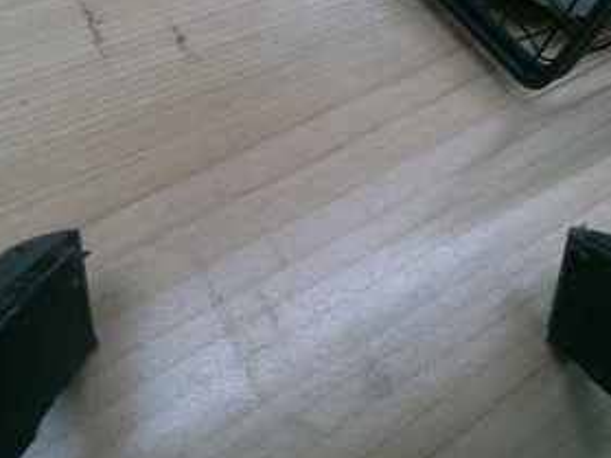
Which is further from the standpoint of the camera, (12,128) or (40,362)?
(12,128)

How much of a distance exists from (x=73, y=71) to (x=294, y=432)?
109 mm

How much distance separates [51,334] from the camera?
70mm

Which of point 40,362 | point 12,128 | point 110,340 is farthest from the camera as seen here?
point 12,128

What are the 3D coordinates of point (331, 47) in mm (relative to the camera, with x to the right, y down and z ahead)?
(7, -51, 134)

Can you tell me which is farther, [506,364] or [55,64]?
[55,64]

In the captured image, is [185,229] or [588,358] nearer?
[588,358]

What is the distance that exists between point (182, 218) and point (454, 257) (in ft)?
0.203

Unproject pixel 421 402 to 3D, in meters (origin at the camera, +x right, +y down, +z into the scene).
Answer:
(0.022, 0.034, 0.095)

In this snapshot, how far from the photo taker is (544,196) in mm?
116

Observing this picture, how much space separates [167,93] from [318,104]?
40 millimetres

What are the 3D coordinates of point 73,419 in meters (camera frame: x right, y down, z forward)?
(-0.045, 0.037, 0.089)

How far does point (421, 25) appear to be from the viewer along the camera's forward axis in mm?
140

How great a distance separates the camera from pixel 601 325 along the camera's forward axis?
80 mm

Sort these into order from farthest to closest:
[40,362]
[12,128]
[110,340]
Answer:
[12,128], [110,340], [40,362]

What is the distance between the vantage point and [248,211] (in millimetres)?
110

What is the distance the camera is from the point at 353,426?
3.61 inches

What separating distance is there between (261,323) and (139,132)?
0.193 ft

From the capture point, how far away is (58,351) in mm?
73

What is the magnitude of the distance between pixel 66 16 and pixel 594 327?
0.152 meters

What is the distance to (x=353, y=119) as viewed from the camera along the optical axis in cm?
12.4

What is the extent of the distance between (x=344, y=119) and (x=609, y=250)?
67 mm

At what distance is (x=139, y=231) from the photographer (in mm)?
107
